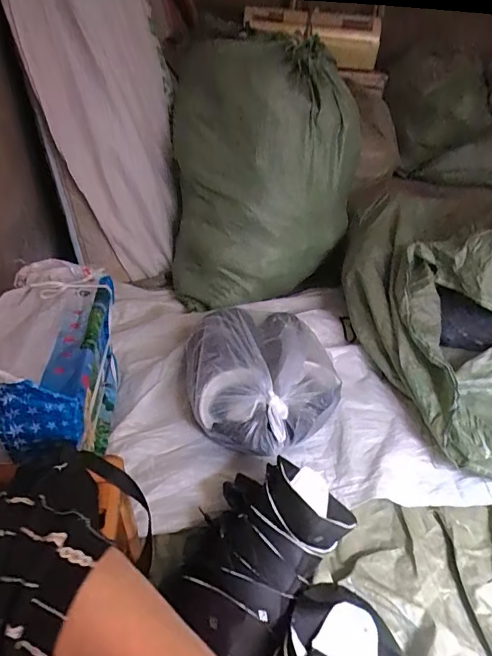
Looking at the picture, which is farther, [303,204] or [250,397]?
[303,204]

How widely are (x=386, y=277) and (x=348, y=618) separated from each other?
0.886 meters

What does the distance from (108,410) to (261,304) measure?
574mm

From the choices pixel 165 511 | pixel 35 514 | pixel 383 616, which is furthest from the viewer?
pixel 165 511

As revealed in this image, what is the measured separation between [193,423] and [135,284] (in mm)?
629

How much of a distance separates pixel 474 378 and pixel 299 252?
2.012 ft

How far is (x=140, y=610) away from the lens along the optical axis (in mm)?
244

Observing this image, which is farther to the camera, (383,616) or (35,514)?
(383,616)

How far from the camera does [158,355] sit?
126.0 cm

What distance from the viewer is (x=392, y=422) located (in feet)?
3.748

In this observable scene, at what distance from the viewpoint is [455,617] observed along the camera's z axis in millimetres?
779

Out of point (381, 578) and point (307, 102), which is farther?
point (307, 102)

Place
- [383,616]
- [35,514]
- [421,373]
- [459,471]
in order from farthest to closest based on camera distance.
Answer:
[421,373] → [459,471] → [383,616] → [35,514]

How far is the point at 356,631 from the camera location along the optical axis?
26.49 inches

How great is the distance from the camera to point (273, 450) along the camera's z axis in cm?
92.1

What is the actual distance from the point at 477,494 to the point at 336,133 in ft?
3.370

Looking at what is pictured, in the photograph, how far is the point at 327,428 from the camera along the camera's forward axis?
1.108 m

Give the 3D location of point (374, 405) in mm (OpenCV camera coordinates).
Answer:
(339, 203, 1193)

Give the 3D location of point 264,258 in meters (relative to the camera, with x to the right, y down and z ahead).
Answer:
(0.056, -0.205, 1.347)

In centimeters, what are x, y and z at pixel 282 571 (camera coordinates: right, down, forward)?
(5.6, 37.3, 69.3)

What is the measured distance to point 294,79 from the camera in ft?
4.018

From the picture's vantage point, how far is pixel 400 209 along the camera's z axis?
1546 mm

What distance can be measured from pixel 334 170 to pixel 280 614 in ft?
3.901
